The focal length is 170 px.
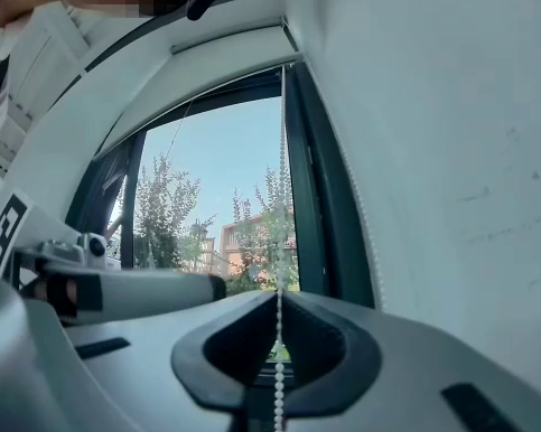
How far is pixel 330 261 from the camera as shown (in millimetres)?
216

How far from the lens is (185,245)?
50.7 centimetres

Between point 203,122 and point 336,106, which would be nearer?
point 336,106

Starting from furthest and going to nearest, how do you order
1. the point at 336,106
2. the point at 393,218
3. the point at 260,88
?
the point at 260,88 > the point at 336,106 > the point at 393,218

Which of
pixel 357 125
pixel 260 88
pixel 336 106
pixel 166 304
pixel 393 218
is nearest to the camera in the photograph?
pixel 166 304

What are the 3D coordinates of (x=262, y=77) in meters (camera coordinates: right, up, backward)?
(-0.031, 0.448, -0.455)

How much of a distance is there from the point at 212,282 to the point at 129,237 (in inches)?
26.84

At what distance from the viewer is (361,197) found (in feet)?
0.614

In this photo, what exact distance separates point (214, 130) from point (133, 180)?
383mm

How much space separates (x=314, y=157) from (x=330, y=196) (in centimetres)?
10.1

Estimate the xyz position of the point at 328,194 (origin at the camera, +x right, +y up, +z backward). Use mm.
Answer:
(81, 30, -226)

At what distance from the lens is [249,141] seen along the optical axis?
0.516 metres

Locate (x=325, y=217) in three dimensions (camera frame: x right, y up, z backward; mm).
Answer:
(80, -3, -239)

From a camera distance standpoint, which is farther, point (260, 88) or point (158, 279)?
point (260, 88)

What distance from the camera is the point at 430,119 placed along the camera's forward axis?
0.060 metres

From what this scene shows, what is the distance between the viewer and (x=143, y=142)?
600 millimetres

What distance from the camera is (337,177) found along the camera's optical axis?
0.747 ft

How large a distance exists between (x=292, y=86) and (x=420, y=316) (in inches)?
21.32

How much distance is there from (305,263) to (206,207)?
15.02 inches

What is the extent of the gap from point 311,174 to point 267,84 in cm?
40.5

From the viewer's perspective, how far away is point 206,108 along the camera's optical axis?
0.543m

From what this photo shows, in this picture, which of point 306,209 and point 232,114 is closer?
point 306,209

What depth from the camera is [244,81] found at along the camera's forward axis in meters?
0.464
